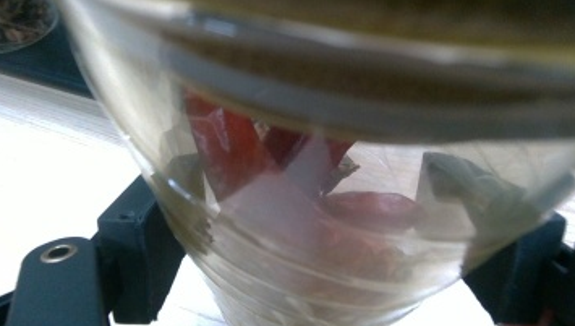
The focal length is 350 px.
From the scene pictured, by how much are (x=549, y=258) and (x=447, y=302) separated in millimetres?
95

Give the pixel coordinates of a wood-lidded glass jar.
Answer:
(311, 226)

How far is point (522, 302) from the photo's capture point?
73 mm

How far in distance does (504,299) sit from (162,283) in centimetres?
7.2

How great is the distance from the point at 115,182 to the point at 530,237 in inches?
6.92

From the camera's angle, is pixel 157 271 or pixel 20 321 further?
pixel 157 271

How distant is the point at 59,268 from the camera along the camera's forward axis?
2.32 inches

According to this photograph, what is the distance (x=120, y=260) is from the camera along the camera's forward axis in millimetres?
69

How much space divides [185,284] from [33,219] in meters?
0.08

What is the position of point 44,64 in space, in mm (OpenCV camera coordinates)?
(-149, -61, 210)

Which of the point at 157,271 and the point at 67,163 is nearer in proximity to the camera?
the point at 157,271

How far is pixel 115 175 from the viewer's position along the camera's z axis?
0.599 ft

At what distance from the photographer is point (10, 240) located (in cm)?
16.1

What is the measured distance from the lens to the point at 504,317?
7.4 cm

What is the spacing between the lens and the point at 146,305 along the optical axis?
0.07m

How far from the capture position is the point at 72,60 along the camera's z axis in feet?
0.70

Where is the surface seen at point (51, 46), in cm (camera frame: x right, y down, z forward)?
(-15.3, -7.5, 22.0)

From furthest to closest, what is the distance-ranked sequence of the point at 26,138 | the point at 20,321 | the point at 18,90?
the point at 18,90
the point at 26,138
the point at 20,321
